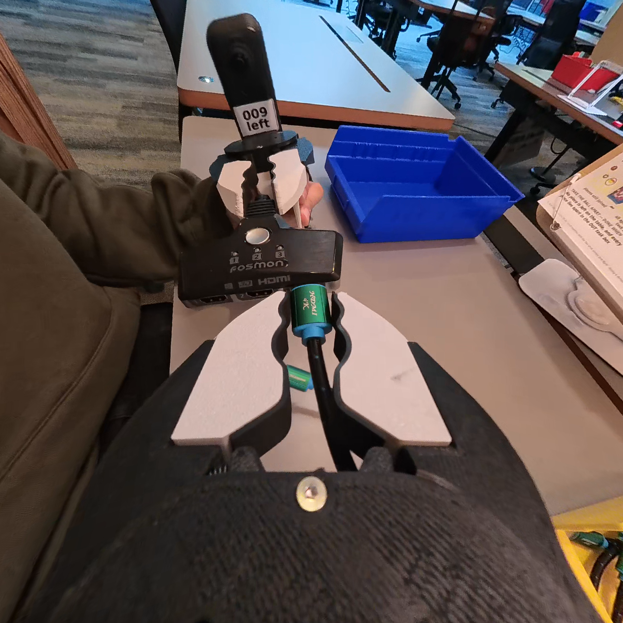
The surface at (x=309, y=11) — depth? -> around 49.8 inches
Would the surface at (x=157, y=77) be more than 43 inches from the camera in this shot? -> yes
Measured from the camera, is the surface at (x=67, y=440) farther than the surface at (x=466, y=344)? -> no
